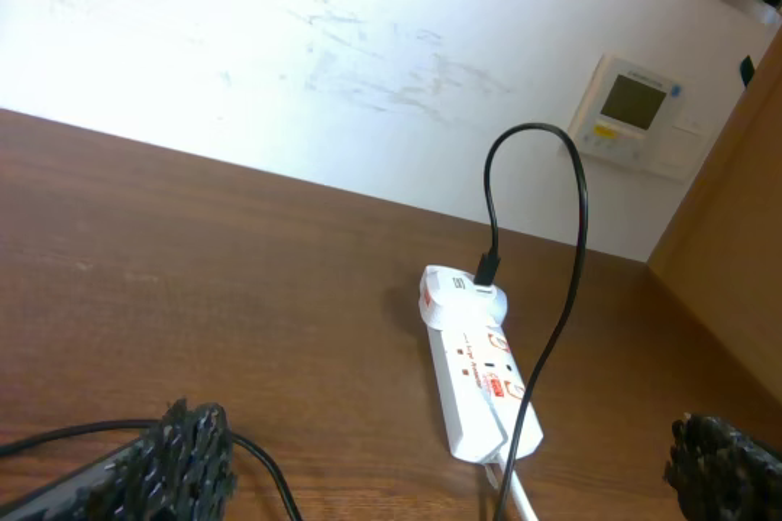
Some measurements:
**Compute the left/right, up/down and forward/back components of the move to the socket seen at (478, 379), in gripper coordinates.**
1.3 cm to the right / 15.4 cm down / 20.7 cm forward

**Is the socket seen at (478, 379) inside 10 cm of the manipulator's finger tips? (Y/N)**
N

